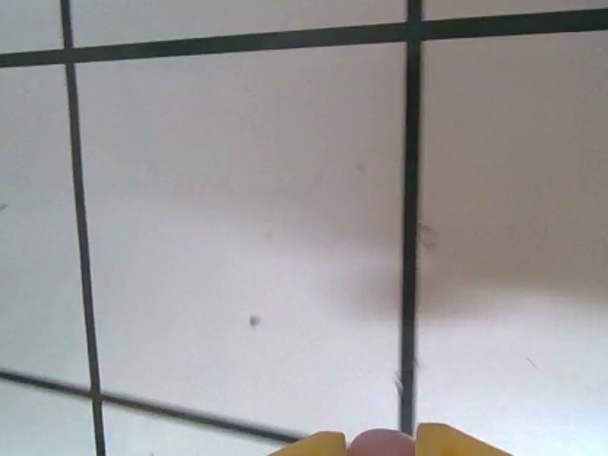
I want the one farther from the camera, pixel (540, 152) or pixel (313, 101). Pixel (313, 101).
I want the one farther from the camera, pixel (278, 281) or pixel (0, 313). Pixel (0, 313).
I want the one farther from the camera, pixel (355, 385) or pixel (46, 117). Pixel (46, 117).
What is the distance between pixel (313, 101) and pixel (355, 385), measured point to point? About 0.069 meters.
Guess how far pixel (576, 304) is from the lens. About 0.113 meters.
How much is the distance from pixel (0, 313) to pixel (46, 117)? About 0.068 meters.
